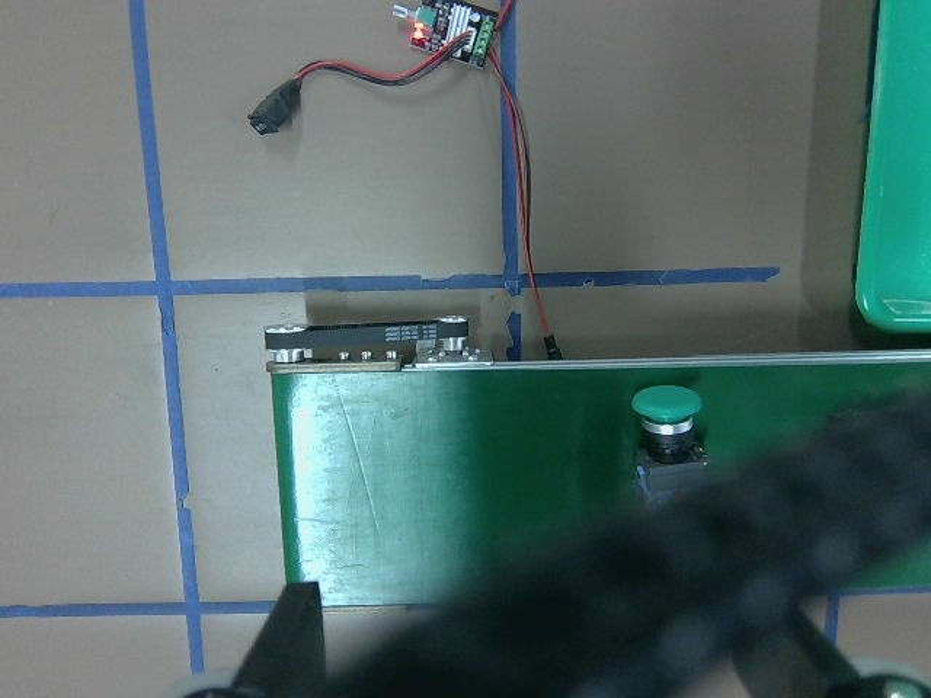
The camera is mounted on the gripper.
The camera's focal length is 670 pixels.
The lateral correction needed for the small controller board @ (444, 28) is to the left.
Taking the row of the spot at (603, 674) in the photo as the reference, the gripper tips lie above it.
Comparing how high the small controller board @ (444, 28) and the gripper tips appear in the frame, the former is higher.
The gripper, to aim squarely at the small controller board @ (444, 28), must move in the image up.
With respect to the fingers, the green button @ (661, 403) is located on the right.
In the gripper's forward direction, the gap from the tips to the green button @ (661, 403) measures 23.8 cm.
